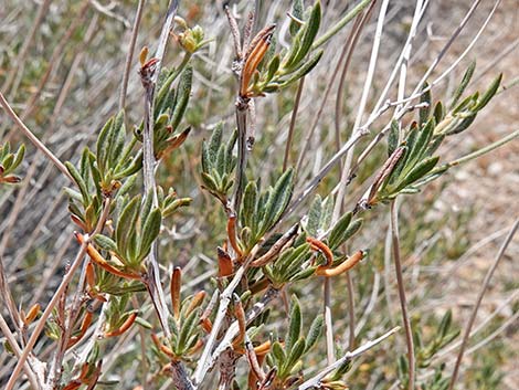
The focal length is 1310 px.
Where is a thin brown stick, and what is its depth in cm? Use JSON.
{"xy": [343, 359], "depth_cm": 44.2}
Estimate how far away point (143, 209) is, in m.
0.432
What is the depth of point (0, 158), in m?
0.473
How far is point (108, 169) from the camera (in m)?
0.451
